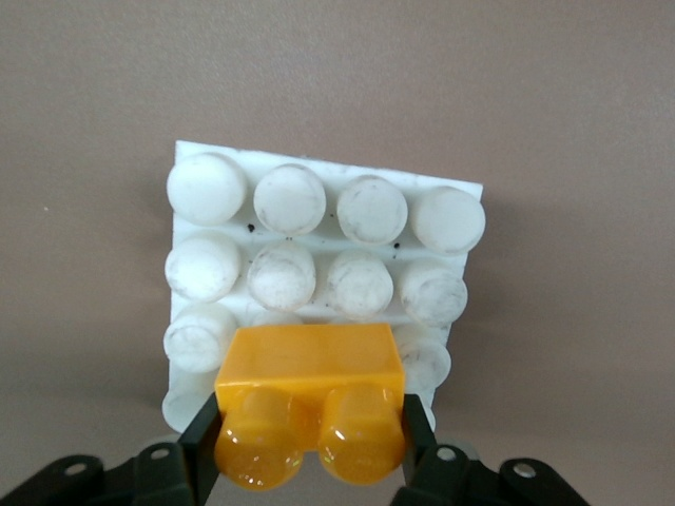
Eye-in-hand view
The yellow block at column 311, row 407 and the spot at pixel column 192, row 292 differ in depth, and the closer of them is the yellow block at column 311, row 407.
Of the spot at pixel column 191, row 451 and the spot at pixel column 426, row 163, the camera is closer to the spot at pixel column 191, row 451.
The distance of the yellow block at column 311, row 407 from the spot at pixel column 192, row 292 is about 66 millimeters.
